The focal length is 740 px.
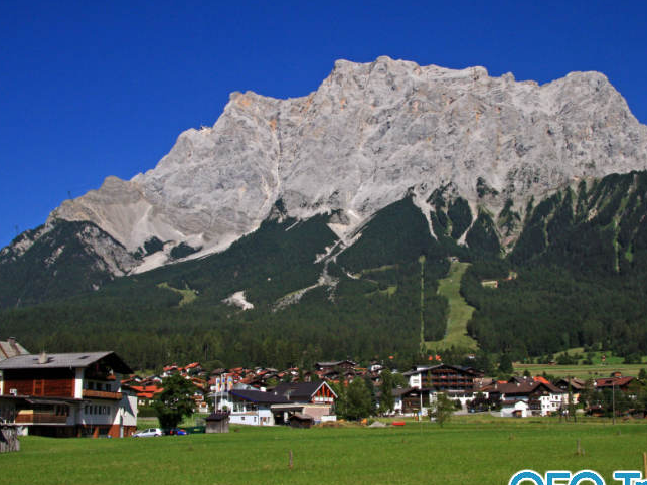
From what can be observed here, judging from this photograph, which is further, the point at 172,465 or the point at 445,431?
the point at 445,431

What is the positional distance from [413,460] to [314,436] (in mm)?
29606

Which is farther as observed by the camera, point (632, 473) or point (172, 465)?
point (172, 465)

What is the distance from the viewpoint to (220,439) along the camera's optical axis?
62144 millimetres

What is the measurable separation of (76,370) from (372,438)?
3149 cm

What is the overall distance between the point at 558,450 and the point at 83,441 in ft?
132

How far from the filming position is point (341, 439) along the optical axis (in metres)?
58.9

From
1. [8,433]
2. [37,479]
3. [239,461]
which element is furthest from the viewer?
[8,433]

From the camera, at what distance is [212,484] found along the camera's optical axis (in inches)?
1176

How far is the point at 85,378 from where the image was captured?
73850mm

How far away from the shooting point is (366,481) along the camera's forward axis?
2988cm

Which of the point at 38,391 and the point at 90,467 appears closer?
the point at 90,467

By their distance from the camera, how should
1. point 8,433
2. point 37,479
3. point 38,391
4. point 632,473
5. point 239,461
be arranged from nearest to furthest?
1. point 632,473
2. point 37,479
3. point 239,461
4. point 8,433
5. point 38,391

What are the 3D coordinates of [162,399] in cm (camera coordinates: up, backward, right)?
(-1648, -7779, -1682)

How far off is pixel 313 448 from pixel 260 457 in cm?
751

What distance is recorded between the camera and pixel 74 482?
31754 mm

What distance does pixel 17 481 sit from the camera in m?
32.1

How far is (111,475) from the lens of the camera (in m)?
34.0

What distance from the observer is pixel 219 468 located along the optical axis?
36070mm

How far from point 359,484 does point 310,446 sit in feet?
73.4

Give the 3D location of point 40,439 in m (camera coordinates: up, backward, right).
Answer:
(-16.45, -62.44, -23.61)

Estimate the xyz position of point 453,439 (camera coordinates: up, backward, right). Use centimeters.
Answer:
(-1471, -5488, 971)

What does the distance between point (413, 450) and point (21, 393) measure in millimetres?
46128
